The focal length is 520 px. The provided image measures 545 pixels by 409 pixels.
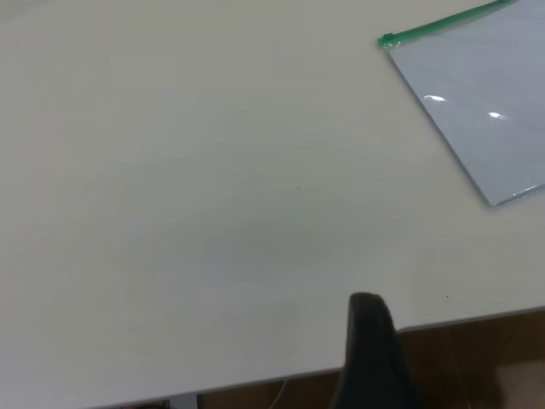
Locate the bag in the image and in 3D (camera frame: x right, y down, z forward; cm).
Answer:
(476, 94), at (21.5, -12.7, 57.1)

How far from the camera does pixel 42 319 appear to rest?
0.477 meters

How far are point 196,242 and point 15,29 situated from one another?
14.33 inches

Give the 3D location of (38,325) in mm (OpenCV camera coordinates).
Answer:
(-216, 103, 475)

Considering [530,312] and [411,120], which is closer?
[530,312]

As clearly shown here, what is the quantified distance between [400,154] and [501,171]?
10.1 centimetres

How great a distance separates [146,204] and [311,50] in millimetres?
261

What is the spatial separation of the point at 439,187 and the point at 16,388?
0.432 metres

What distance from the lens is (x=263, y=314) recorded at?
47.5 centimetres

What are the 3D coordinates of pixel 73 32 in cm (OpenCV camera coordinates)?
(-24.3, -21.2, 62.6)

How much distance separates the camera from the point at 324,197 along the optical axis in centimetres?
52.5

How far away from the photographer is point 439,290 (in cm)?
48.1

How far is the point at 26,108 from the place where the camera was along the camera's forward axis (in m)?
0.580

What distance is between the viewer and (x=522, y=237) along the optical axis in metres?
0.501

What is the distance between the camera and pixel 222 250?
1.650 feet

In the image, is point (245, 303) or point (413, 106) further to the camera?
point (413, 106)

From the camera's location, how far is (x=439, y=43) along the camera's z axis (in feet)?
1.980
